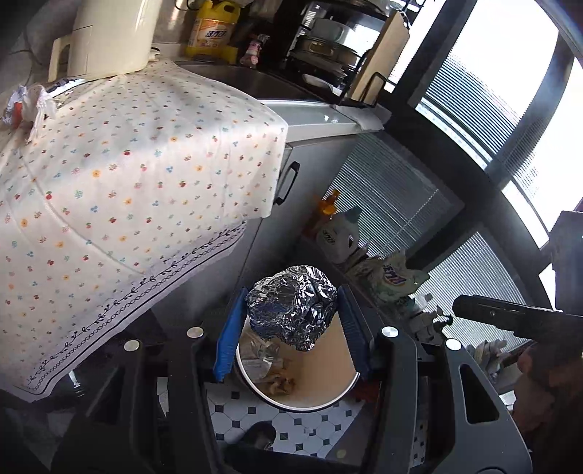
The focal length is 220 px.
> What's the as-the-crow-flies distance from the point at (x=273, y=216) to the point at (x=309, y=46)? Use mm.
516 millimetres
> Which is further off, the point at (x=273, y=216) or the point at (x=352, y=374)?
The point at (x=273, y=216)
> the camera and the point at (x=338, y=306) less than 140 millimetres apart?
Yes
